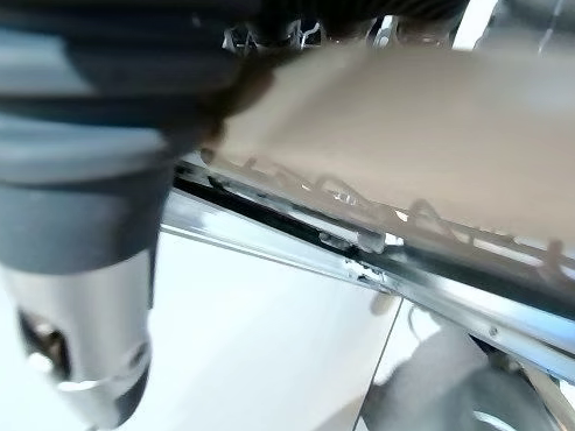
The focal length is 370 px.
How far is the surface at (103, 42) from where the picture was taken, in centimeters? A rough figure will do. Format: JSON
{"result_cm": 5}
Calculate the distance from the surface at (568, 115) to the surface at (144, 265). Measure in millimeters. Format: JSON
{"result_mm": 82}
